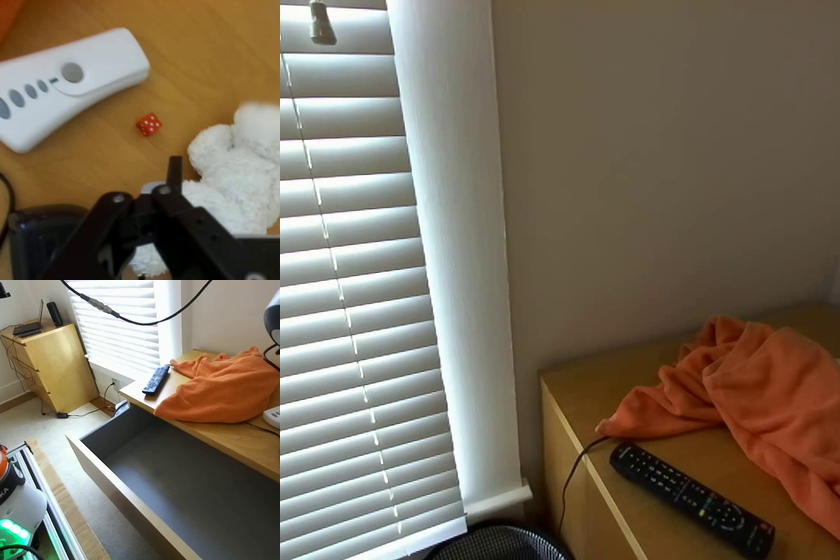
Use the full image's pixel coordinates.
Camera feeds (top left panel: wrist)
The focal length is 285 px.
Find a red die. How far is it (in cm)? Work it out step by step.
Location: (148, 124)
Edge pixels: (140, 131), (158, 118)
Apparent size = √((158 - 140)² + (131 - 118)²) = 22 px
Real size ≈ 1.9 cm
Depth = focal length · real size / apparent size = 285 · 1.9 / 22 = 24.6 cm
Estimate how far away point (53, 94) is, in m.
0.20
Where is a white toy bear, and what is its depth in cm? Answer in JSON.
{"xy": [249, 179], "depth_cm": 24.1}
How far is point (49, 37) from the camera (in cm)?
23.3
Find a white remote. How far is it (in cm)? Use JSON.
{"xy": [58, 85], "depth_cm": 20.2}
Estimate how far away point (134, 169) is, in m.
0.25
